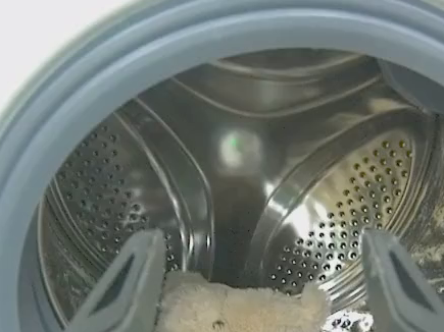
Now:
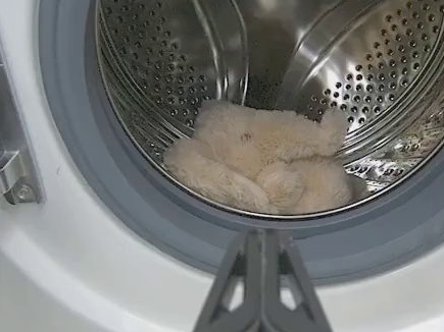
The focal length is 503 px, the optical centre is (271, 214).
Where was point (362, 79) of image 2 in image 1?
[335, 226]
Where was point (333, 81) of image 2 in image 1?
[305, 230]
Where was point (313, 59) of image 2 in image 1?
[283, 212]
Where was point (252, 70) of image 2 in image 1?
[218, 224]
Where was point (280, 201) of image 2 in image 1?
out of view
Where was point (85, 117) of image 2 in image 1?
out of view
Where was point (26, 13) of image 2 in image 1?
out of view
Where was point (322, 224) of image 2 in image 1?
out of view
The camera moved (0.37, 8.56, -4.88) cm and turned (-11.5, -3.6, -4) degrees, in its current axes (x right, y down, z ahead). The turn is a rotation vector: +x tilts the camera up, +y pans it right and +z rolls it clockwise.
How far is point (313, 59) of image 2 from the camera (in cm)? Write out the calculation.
In image 1: (283, 212)
Lens distortion: small
Corrected for the turn = (283, 212) rotated by (11.5, 3.6, 4) degrees = (319, 111)
Disparity in y = 111 - 59 = 52 px
Pixels from centre = 111 - 214 = -103 px
Depth = (focal length · move down - pixels from centre · move ahead) / disparity = (503 · 8.56 - (-103) · (-4.88)) / 52 = (4305.68 - 502.64) / 52 = 3803.04 / 52 = 73.1 cm
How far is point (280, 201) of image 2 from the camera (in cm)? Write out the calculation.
In image 1: out of view, so can't triangulate
Estimated depth ≈ 51.2 cm
